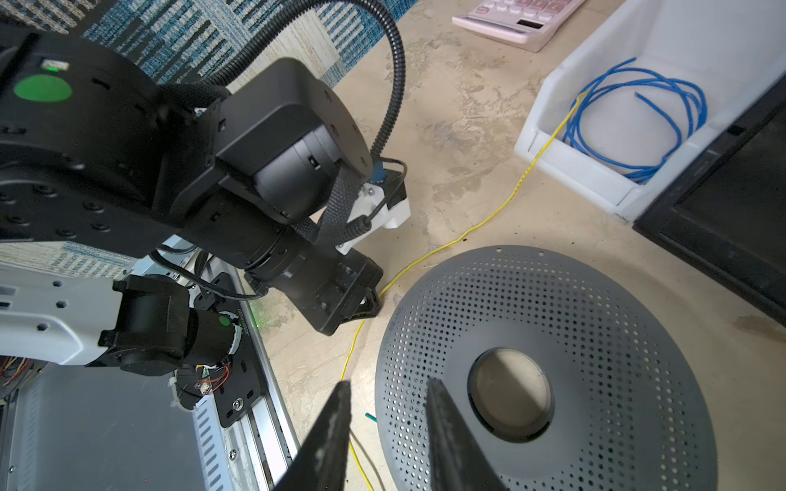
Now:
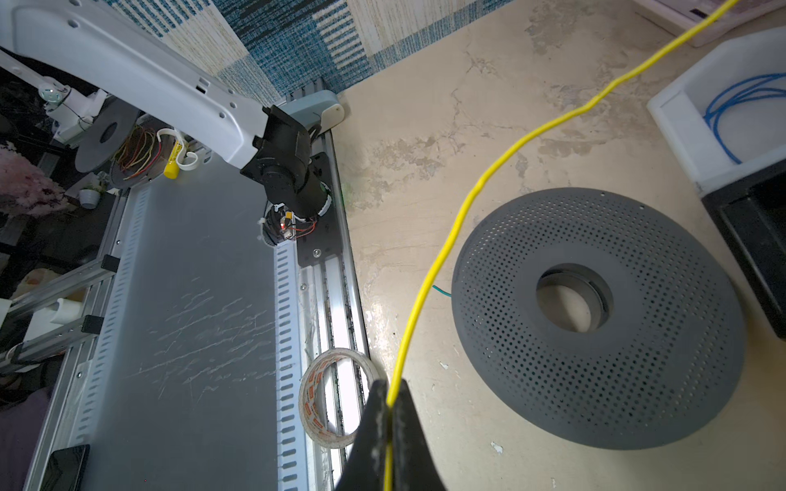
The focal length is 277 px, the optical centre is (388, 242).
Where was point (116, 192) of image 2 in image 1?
[2, 400]
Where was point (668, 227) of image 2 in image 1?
[574, 270]
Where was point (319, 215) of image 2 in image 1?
[231, 354]
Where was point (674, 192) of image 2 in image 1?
[571, 203]
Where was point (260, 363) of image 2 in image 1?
out of view
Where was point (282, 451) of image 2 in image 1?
out of view
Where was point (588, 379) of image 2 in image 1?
out of view
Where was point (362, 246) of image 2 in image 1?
[287, 375]
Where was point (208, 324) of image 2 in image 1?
out of view
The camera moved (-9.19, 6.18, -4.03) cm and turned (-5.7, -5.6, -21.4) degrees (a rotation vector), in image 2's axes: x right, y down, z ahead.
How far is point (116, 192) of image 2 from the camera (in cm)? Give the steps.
Match in image 1: (2, 400)
Lens distortion: small, but non-square pixels can throw off triangulation
Estimated depth ≈ 67.3 cm
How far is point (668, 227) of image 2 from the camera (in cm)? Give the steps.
Match in image 1: (574, 270)
Lens distortion: small
Corrected for the turn = (574, 270) rotated by (5.7, 5.6, 21.4) degrees = (592, 318)
Shift in y = 318 - 227 = 91 px
Pixels from centre = 318 - 242 = 76 px
Depth = (focal length * move down - pixels from centre * move ahead) / shift = (277 * 6.18 - 76 * (-4.03)) / 91 = (1711.86 - (-306.28)) / 91 = 2018.14 / 91 = 22.2 cm
